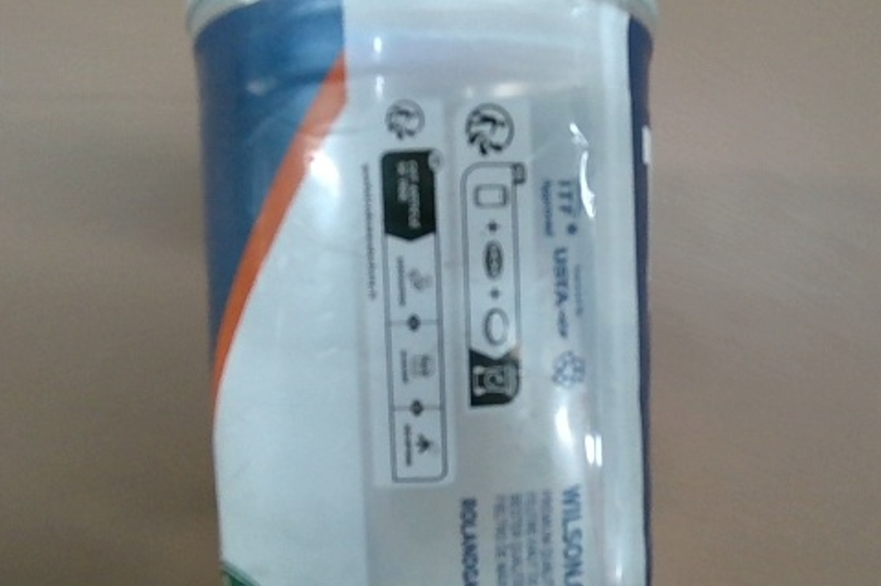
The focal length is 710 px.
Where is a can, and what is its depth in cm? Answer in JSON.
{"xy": [425, 89], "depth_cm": 8.7}
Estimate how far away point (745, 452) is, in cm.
24.5
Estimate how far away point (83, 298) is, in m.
0.24
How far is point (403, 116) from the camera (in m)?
0.09
